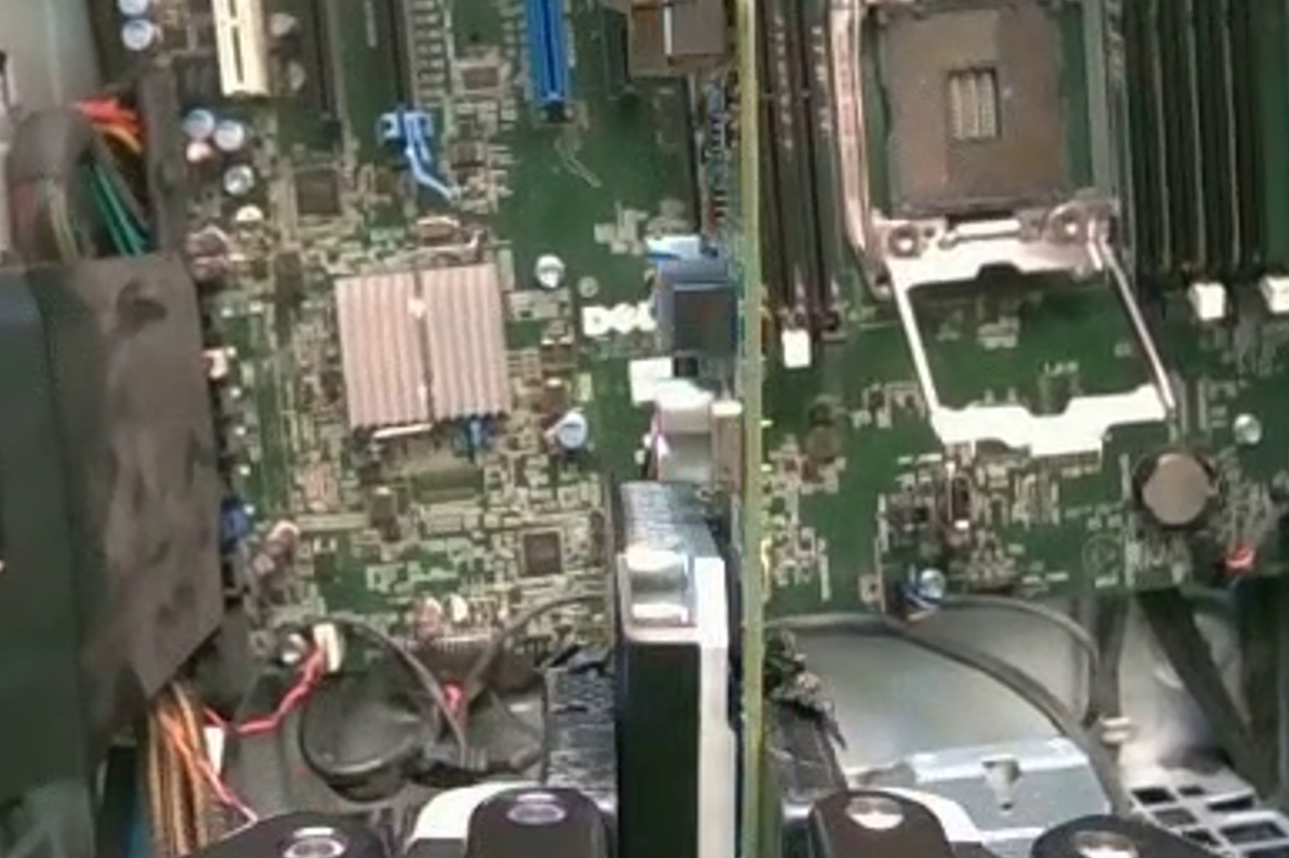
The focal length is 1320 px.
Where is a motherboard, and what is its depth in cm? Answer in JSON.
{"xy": [462, 208], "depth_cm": 36.4}
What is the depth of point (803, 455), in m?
0.373
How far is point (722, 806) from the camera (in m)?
0.128
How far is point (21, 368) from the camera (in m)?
0.243
